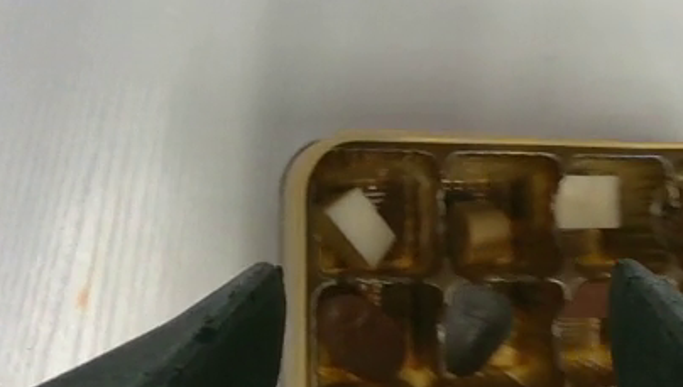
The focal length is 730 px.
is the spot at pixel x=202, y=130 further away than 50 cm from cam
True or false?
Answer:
False
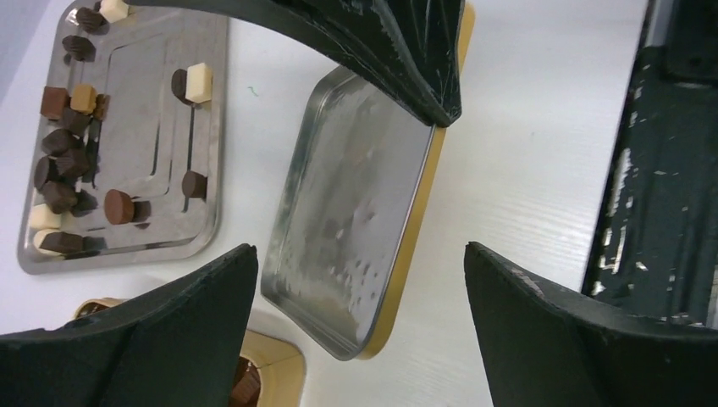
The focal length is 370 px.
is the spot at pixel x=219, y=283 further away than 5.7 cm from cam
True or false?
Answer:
True
